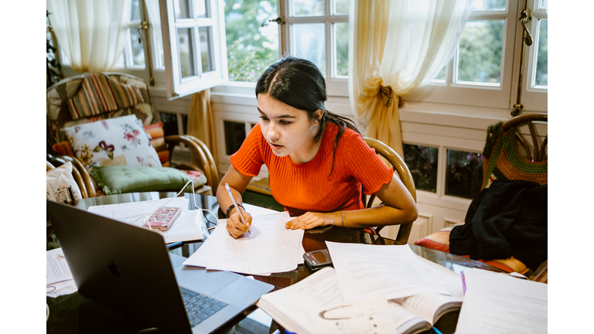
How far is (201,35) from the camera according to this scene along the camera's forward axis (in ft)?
9.24

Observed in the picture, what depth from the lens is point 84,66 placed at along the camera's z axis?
12.0 ft

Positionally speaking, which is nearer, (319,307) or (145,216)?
(319,307)

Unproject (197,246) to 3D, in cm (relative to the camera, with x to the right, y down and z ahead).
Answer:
(-27, 21, 119)

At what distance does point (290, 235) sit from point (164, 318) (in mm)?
495

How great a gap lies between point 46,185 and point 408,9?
178cm

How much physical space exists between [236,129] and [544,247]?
2156 millimetres

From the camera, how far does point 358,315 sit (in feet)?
2.70

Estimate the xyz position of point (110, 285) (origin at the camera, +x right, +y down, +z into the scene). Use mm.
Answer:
(-350, 223, 838)

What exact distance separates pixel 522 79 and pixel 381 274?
4.96 feet

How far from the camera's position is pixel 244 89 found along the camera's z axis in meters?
3.05

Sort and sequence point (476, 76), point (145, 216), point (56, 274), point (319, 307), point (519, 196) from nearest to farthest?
point (319, 307) → point (56, 274) → point (145, 216) → point (519, 196) → point (476, 76)

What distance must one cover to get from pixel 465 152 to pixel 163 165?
185 centimetres

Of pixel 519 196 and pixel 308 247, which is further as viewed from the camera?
pixel 519 196

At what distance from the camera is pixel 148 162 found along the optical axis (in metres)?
2.66

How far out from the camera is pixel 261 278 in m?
1.01

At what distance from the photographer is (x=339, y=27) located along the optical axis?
2555mm

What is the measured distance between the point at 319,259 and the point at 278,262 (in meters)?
0.10

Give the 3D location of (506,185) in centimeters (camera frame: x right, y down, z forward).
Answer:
(85, 7, 181)

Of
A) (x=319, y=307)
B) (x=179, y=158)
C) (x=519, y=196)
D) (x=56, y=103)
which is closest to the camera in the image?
(x=319, y=307)

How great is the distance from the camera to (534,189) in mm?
1716

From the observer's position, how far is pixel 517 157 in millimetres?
1952

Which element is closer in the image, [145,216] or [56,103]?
[145,216]
